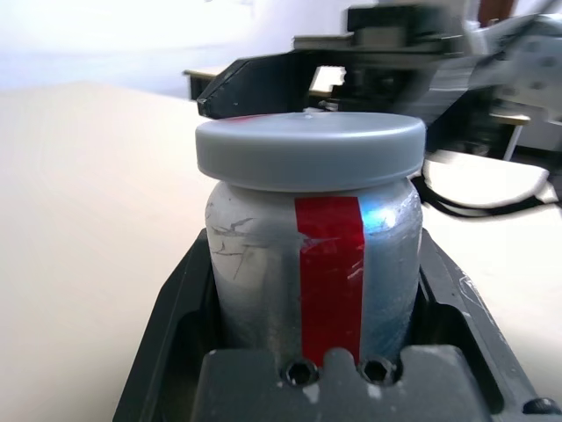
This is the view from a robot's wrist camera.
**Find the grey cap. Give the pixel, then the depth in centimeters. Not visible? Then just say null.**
(310,149), 7.0 cm

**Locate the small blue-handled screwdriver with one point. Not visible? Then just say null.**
null

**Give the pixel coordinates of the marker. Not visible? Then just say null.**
null

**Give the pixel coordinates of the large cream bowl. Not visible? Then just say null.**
null

